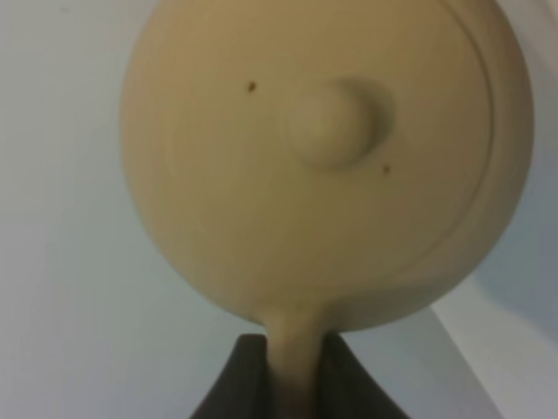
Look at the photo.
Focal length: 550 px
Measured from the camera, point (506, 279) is 21.5 cm away.
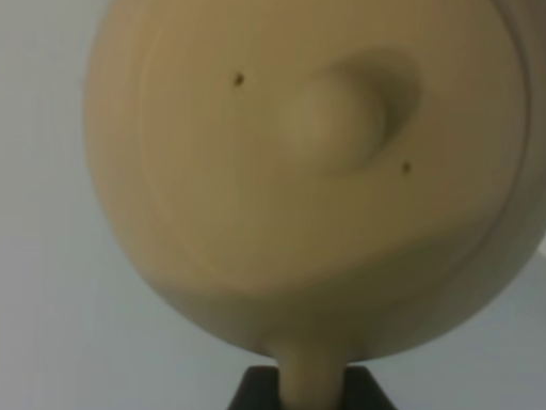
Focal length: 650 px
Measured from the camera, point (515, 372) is 27.6 cm away.
